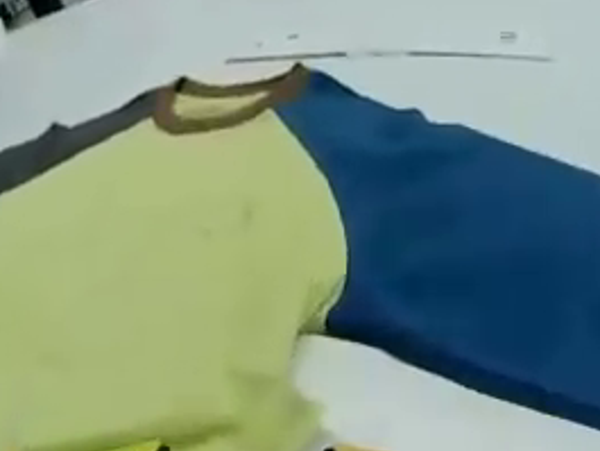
Q1. Quick one: depth of point (141, 282)? No need to be exact.
A1. 228 mm

Q2. Quick one: depth of point (209, 279)? No need to be exact.
A2. 217 mm

Q3. Quick one: depth of point (16, 155)? No need to be exact.
A3. 423 mm

Q4. Quick one: depth of point (499, 413)? No need to be exact.
A4. 142 mm

Q5. Quick one: depth of point (356, 284)? No need to be exact.
A5. 195 mm

Q6. Quick one: depth of point (422, 327)? No need to be exact.
A6. 173 mm

Q7. What is the depth value of point (35, 32)? No need to be exact.
A7. 1090 mm

